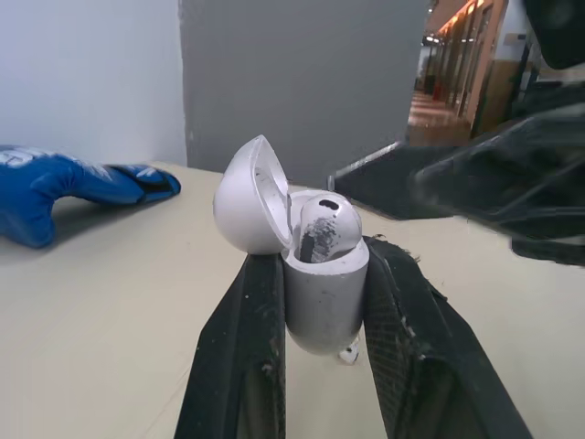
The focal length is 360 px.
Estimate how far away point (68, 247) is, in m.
0.425
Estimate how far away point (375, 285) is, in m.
0.074
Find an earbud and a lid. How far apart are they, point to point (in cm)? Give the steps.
Earbud: pixel (330, 219), depth ≈ 8.7 cm
Lid: pixel (250, 201), depth ≈ 7.4 cm
Gap in the image plane ≈ 1.8 cm
Depth gap = 8.7 - 7.4 = 1.3 cm
Straight-line distance = sqrt(gap in the image plane^2 + depth gap^2) = sqrt(1.8^2 + 1.3^2) = 2.2 cm
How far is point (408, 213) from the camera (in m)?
0.109
